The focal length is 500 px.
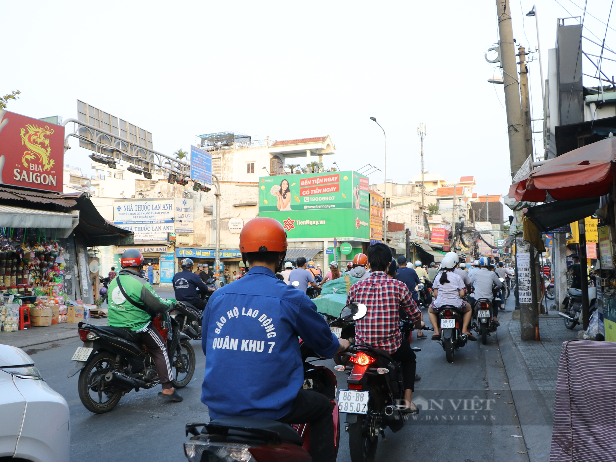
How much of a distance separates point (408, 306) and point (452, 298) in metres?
3.98

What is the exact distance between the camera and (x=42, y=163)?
537 inches

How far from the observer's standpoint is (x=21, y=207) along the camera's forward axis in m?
12.7

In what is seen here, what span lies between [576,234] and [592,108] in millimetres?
4006

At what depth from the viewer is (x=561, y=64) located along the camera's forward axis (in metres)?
10.6

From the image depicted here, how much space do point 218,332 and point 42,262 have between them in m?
13.7

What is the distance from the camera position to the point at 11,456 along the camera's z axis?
2.28 m

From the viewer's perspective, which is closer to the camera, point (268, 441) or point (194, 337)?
point (268, 441)

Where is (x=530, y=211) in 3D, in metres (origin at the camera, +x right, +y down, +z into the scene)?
(3.44, -0.30, 7.77)

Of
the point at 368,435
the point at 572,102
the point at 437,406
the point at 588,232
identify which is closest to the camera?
the point at 368,435

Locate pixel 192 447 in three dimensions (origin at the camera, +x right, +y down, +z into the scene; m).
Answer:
(-0.50, 0.93, 2.17)

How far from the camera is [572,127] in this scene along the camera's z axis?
830 cm

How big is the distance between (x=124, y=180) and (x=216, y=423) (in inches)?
1957

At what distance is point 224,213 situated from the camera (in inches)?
1560

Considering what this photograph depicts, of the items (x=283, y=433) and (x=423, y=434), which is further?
(x=423, y=434)

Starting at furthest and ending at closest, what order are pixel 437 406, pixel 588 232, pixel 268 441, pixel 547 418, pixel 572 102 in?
pixel 588 232 > pixel 572 102 > pixel 437 406 > pixel 547 418 > pixel 268 441

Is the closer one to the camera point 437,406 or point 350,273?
point 437,406

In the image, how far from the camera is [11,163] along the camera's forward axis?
1274 cm

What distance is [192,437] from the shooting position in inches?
88.7

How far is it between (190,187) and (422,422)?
37466 mm

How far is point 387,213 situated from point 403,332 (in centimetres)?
3925

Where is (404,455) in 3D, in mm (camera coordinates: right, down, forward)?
(853, 1982, 4441)

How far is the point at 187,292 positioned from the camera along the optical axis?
32.2 feet
